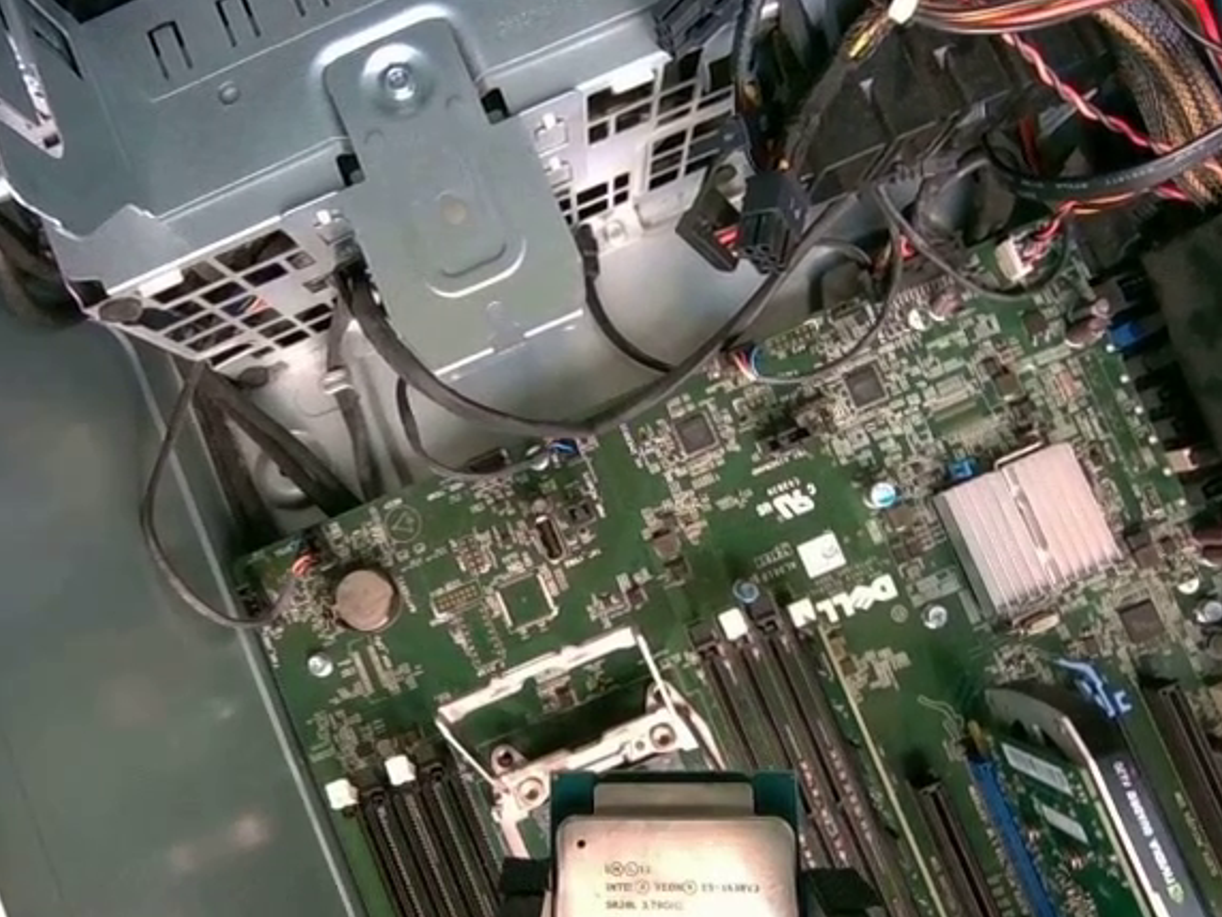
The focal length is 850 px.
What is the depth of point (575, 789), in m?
0.146
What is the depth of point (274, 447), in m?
0.296
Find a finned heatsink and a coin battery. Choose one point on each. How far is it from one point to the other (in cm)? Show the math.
Finned heatsink: pixel (1032, 531), depth ≈ 26.8 cm
Coin battery: pixel (364, 599), depth ≈ 27.9 cm
Offset in the image plane ≈ 21.7 cm
Depth offset = 27.9 - 26.8 = 1.1 cm
Straight-line distance = sqrt(offset in the image plane^2 + depth offset^2) = sqrt(21.7^2 + 1.1^2) = 21.7 cm
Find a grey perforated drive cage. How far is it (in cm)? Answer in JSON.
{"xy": [428, 174], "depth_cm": 20.5}
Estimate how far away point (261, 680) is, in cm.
27.8
